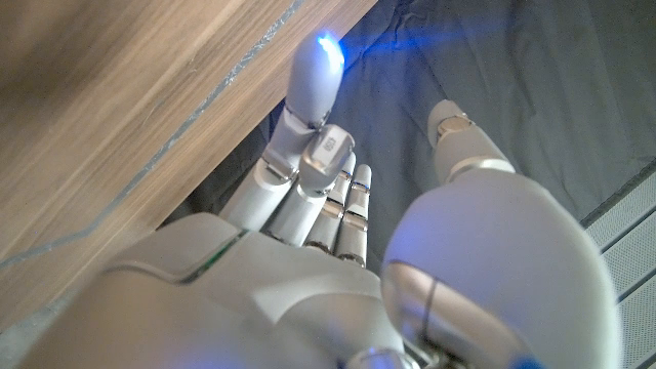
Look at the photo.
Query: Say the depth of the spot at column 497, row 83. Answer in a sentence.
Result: I'd estimate 22.2 inches.
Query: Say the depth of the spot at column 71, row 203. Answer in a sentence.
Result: I'd estimate 8.7 inches.
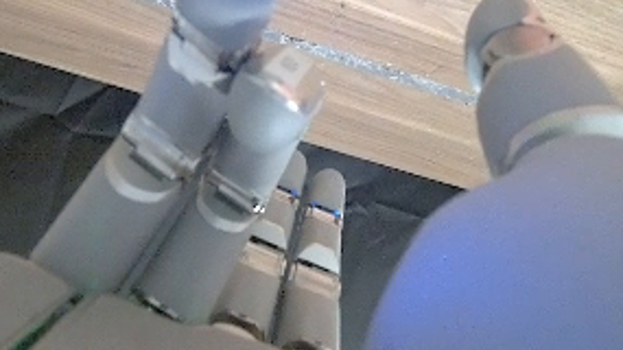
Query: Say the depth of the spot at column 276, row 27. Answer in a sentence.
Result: I'd estimate 15.0 inches.
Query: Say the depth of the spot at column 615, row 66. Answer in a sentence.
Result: I'd estimate 13.8 inches.
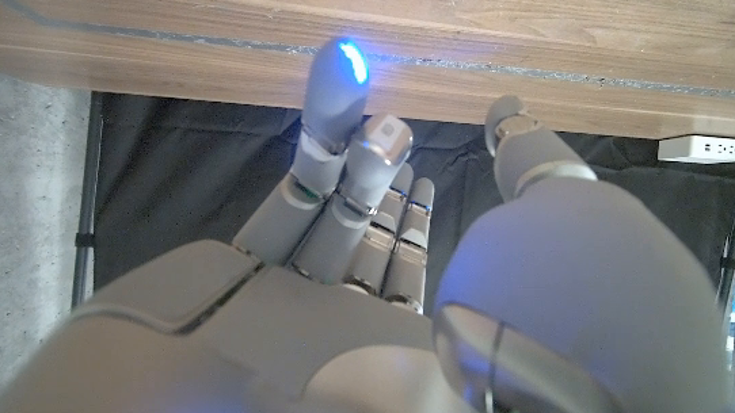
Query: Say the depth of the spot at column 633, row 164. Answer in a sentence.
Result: I'd estimate 28.7 inches.
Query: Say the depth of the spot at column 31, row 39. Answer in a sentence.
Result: I'd estimate 15.0 inches.
